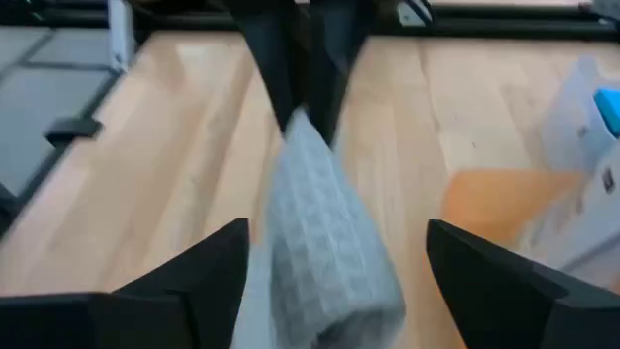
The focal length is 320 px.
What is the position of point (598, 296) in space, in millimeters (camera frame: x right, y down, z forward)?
(54, 23, 59)

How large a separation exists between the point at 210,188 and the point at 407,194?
19.8 cm

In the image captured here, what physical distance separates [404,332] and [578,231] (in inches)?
5.22

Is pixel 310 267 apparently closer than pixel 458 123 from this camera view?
Yes

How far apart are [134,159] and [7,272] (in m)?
0.144

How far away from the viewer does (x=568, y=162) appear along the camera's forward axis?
0.331 m

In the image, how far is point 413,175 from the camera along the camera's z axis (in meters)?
0.329

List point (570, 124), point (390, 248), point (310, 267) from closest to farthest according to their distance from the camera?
point (310, 267) → point (390, 248) → point (570, 124)

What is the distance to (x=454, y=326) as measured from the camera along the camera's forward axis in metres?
0.239

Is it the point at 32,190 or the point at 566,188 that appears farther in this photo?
the point at 32,190

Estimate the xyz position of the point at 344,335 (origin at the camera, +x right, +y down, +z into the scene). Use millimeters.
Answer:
(10, 45, 88)

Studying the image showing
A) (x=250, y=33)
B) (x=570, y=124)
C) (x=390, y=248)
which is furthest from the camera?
(x=570, y=124)

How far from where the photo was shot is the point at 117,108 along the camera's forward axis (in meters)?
0.404

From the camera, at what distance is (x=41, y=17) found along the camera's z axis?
1.713 feet

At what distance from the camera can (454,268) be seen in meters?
0.088

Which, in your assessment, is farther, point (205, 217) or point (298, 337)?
point (205, 217)

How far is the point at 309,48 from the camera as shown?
126mm

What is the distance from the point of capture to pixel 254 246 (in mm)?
282

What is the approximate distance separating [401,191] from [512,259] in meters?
0.246

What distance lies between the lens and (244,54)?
471 millimetres

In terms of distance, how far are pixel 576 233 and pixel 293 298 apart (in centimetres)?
17.6

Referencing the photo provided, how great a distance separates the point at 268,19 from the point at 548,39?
0.538m

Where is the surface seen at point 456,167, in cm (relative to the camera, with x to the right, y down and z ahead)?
(15.3, -0.7, 33.4)
